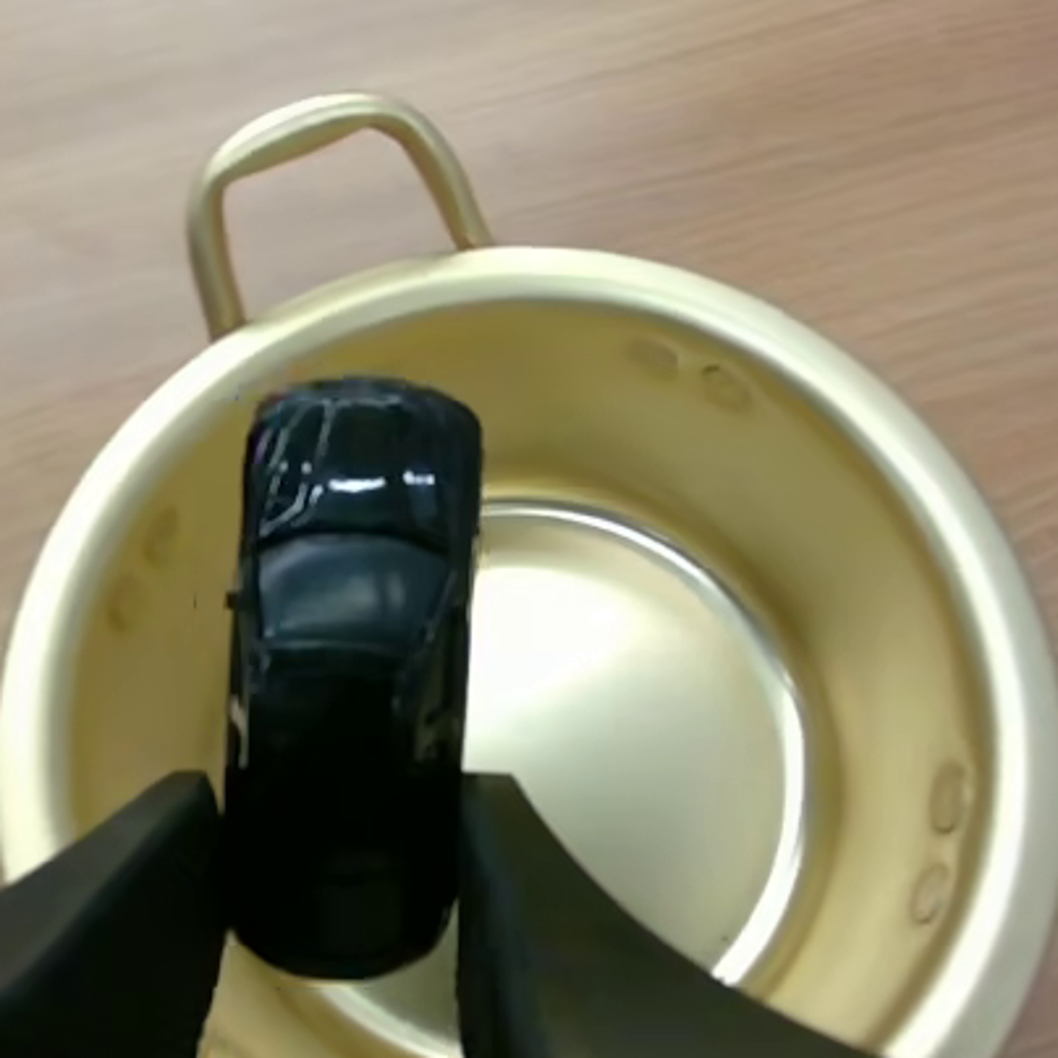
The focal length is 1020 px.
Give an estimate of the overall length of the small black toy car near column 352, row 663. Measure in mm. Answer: 67 millimeters
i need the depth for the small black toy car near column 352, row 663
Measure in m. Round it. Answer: 0.10 meters
